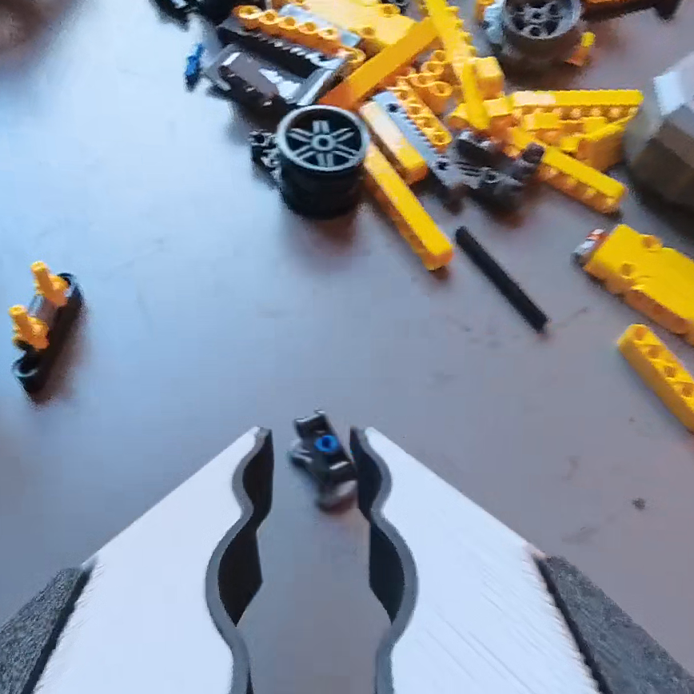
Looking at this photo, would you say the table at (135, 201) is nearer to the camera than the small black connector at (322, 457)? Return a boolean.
false
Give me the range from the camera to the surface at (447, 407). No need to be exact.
about 21 cm
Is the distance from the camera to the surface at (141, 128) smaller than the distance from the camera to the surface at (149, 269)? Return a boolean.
false
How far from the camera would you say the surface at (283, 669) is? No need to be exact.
about 15 cm
